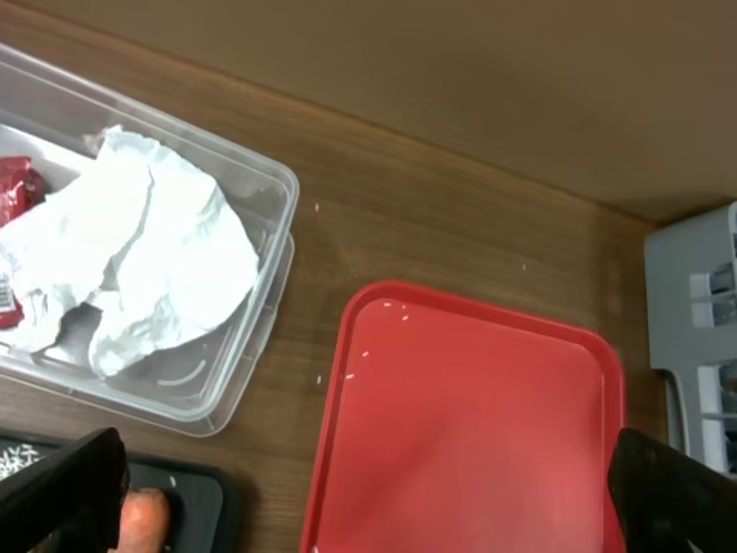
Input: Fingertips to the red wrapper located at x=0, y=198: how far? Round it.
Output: 39 centimeters
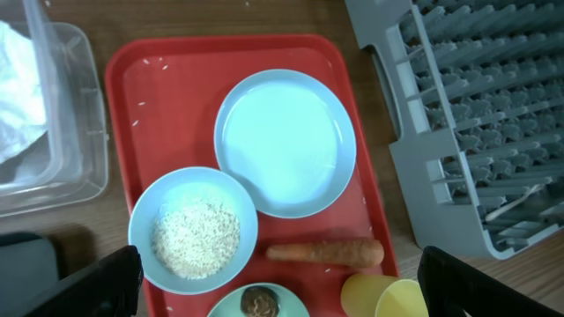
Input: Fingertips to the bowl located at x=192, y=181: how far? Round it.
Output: 23 centimeters
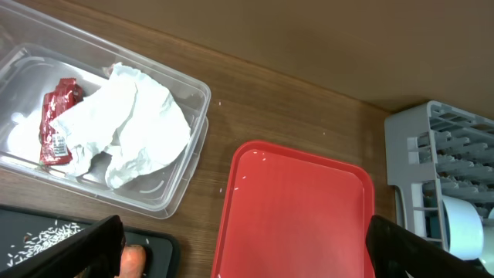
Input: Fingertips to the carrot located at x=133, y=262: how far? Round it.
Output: 30 centimeters
